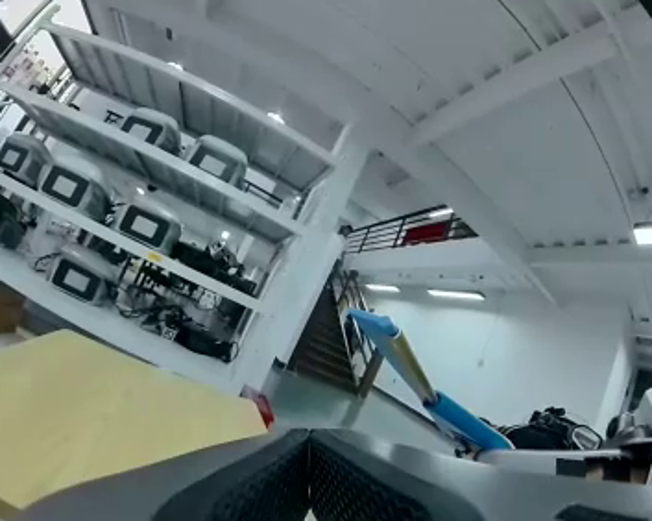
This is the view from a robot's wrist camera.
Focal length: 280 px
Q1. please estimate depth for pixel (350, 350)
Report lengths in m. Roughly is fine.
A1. That's 4.6 m.

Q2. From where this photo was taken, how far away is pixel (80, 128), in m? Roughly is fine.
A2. Around 1.1 m.

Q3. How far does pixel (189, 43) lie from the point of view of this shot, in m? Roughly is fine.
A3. Roughly 4.0 m from the viewpoint.

